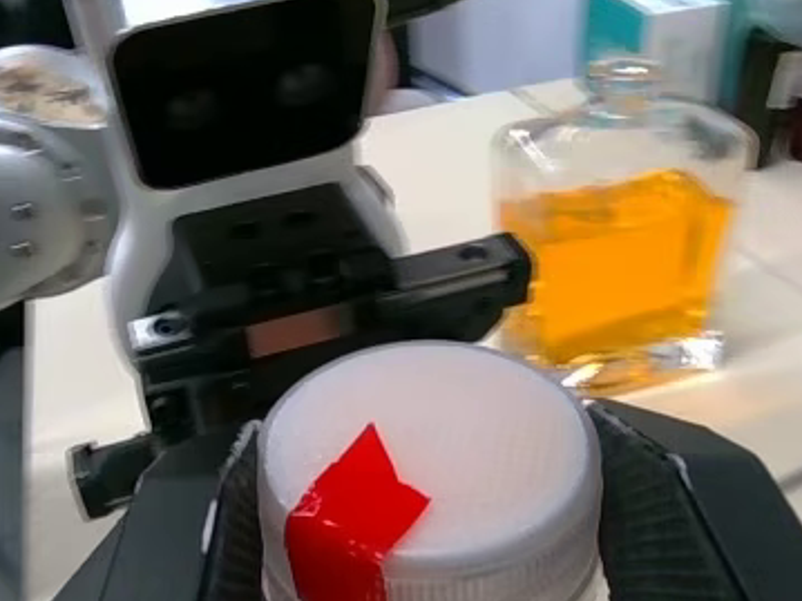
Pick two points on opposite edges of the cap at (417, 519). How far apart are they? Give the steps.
Real size ~ 3.3 cm
Opposite edges: (262, 519), (597, 519)
Size in pixels = 597 - 262 = 335 px
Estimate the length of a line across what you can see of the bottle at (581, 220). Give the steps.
Real size ~ 9.3 cm
Opposite edges: (499, 207), (722, 243)
Size in pixels = sqrt((722 - 499)**2 + (243 - 207)**2) = 226 px
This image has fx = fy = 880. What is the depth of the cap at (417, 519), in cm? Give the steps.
Distance = focal length * real size / size in pixels = 880 * 3.3 / 335 = 8.7 cm
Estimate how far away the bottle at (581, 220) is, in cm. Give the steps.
Distance = focal length * real size / size in pixels = 880 * 9.3 / 226 = 36.2 cm
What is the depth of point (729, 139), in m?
0.34
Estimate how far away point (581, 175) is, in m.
0.35
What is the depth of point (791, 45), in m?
0.51
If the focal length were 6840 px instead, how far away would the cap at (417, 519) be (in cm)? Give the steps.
Distance = focal length * real size / size in pixels = 6840 * 3.3 / 335 = 67.4 cm
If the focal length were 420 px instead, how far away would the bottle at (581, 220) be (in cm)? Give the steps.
Distance = focal length * real size / size in pixels = 420 * 9.3 / 226 = 17.3 cm
